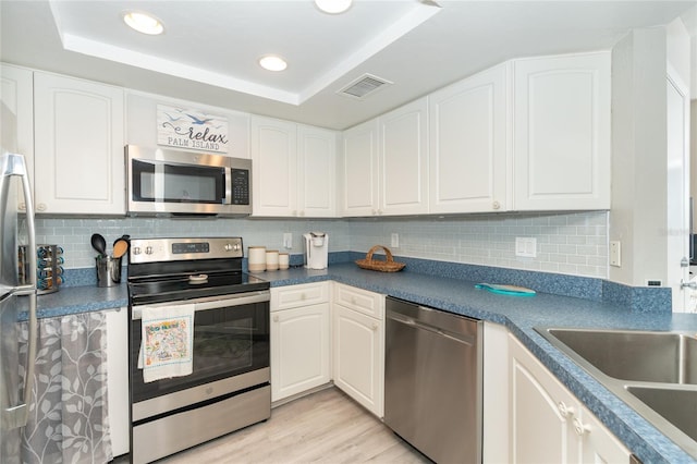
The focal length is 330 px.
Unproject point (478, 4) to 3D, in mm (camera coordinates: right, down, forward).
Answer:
(506, -884, 1280)

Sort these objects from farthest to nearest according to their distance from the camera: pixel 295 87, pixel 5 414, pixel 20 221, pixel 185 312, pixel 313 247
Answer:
pixel 313 247, pixel 295 87, pixel 185 312, pixel 20 221, pixel 5 414

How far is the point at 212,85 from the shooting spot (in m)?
1.99

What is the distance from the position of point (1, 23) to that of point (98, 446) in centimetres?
198

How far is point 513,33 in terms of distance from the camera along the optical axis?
145 cm

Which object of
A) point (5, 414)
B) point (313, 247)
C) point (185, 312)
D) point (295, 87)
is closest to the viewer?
point (5, 414)

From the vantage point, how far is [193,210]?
2.17 meters

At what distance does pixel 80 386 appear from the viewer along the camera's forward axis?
5.24 ft

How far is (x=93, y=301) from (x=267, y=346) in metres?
0.97

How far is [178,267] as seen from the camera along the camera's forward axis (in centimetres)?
230

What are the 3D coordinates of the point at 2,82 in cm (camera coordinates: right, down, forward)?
(-175, -76, 167)

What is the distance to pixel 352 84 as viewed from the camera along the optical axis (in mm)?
1972

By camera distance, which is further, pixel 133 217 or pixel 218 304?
pixel 133 217

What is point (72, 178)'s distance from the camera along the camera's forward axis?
1854 millimetres

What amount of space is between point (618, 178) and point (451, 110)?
2.95 ft

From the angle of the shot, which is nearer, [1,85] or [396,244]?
[1,85]

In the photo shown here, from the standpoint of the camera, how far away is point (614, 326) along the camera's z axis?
4.08 ft

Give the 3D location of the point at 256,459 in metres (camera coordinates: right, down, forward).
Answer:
(-0.50, 1.24, 1.80)

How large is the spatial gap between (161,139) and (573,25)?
7.52 ft

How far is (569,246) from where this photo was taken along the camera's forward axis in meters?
1.76

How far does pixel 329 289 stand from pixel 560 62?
6.27 ft

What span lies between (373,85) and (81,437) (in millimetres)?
2412

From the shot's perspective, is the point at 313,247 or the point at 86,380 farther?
the point at 313,247
